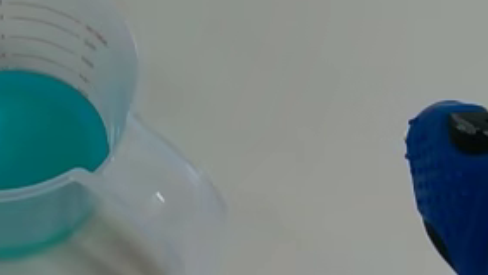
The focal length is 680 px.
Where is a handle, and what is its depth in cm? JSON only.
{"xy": [147, 182], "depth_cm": 22.4}
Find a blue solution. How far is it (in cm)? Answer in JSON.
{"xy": [14, 128], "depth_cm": 28.4}
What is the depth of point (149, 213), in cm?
22.7
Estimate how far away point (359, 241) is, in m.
0.294
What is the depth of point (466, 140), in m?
0.097
